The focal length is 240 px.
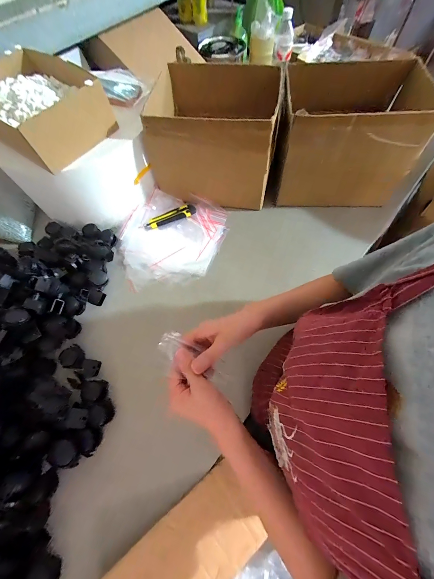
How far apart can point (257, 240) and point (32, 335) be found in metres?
0.583

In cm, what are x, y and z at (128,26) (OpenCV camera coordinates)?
(-30.3, -89.2, 80.9)

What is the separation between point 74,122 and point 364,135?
2.100 ft

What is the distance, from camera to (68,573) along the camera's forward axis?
39.9 cm

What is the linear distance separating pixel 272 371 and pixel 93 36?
1136 mm

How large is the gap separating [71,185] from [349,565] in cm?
77.2

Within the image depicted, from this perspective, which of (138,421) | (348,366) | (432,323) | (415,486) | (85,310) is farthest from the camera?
(85,310)

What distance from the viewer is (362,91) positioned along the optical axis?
65.6 centimetres

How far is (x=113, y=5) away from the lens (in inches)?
31.07

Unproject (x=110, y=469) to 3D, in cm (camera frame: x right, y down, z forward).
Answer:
(-20.3, 34.2, 45.3)

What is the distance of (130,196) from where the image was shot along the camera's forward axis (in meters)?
0.675

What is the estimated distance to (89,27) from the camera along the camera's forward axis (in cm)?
74.3

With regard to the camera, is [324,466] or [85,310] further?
[85,310]

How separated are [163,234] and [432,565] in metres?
0.680

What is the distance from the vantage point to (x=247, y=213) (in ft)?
2.297

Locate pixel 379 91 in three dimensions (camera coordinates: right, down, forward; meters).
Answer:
(0.452, -0.550, 0.662)

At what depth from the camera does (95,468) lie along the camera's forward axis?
1.491ft

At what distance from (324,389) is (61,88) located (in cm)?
82.3

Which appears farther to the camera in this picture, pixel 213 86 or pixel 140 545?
pixel 213 86

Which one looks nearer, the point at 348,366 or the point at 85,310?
the point at 348,366

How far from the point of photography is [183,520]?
0.399 meters

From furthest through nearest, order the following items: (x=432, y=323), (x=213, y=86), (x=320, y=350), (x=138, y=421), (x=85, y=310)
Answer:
(x=213, y=86), (x=85, y=310), (x=138, y=421), (x=320, y=350), (x=432, y=323)

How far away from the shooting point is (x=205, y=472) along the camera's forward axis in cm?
44.1
